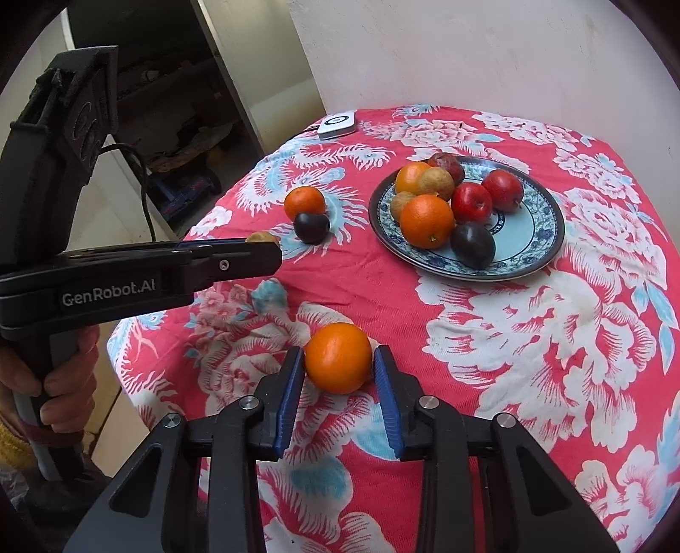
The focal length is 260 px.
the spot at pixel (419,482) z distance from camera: 85 millimetres
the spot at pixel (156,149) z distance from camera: 2165 millimetres
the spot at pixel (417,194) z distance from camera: 164 millimetres
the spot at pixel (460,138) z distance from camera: 268 millimetres
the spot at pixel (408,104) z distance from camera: 374 millimetres
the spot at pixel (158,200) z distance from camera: 1644 millimetres
